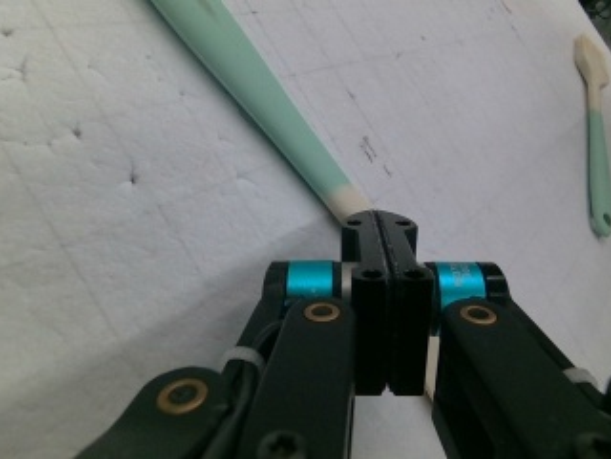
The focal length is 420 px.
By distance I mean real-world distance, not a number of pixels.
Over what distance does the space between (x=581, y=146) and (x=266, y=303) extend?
247mm

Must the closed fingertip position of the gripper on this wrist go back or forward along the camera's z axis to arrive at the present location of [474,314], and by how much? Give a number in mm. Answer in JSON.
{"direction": "back", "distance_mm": 44}

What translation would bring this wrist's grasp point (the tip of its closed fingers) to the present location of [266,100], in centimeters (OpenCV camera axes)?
(-2.9, -4.3, 0.2)

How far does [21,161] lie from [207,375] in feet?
0.19

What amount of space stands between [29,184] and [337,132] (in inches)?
3.24

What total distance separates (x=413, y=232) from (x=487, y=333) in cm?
3.2

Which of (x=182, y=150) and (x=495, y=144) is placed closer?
(x=182, y=150)

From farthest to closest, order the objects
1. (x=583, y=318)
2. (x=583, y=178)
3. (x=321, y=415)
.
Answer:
(x=583, y=178)
(x=583, y=318)
(x=321, y=415)

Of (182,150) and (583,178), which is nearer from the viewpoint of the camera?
(182,150)

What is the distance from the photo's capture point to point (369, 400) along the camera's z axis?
10.2cm

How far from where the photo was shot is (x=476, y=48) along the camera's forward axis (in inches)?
8.24

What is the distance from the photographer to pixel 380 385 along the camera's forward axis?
7.6 cm

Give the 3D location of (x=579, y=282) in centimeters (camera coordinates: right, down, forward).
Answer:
(12.4, 2.4, 17.8)

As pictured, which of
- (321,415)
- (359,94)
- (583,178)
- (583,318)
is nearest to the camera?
(321,415)

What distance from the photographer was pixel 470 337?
6.1 centimetres

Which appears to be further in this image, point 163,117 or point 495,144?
point 495,144

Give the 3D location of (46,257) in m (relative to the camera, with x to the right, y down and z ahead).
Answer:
(-0.047, 0.005, 0.079)

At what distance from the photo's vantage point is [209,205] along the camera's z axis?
10.0cm

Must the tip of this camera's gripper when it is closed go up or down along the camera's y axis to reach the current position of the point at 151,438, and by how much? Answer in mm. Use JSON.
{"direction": "down", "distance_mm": 16}

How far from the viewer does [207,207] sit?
0.10m

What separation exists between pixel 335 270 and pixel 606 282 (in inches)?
7.17

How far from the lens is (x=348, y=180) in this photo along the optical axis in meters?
0.12

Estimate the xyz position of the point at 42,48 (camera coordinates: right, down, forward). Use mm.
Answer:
(-57, -39, 94)

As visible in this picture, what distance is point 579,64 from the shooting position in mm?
291

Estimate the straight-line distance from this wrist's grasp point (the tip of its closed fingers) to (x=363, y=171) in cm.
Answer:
3.2

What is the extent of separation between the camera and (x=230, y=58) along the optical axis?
0.369 ft
